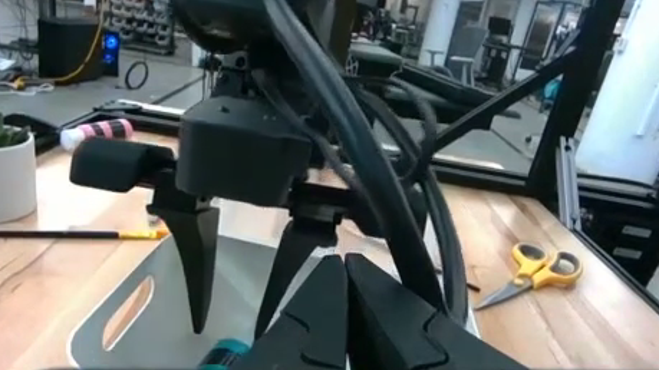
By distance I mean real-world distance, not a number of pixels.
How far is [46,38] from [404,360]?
14.839 feet

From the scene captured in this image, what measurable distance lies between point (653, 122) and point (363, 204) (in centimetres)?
391.1

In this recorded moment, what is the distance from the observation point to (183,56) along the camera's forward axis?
178.21 inches

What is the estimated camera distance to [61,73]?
12.732ft

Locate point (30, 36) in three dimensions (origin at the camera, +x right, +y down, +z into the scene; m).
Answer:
(-2.686, -1.336, 4.011)

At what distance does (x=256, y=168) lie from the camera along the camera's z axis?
17.9cm

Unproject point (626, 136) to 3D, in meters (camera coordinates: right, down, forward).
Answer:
(2.155, -0.348, 3.491)

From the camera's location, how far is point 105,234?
1.410 ft

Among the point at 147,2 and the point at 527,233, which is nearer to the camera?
the point at 527,233

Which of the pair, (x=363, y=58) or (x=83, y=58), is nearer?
(x=363, y=58)

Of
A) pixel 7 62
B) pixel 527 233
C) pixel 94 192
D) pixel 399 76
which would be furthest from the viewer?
pixel 7 62

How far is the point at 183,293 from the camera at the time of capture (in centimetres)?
30.5

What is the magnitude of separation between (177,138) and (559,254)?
22.56 inches

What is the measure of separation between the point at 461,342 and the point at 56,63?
14.967 feet

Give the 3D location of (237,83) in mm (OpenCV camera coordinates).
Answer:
(-45, -49, 225)

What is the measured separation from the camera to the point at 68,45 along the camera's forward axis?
3.82 m

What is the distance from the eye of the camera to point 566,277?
0.50 meters

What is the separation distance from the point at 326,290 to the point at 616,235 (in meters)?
0.84

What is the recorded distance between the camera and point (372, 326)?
0.08 metres

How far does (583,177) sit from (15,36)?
15.458 ft

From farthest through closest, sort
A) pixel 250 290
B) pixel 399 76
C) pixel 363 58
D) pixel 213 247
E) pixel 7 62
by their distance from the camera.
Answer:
pixel 7 62 > pixel 399 76 > pixel 363 58 > pixel 250 290 > pixel 213 247

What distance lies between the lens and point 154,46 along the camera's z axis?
4.23 metres

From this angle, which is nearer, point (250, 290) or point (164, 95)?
point (250, 290)
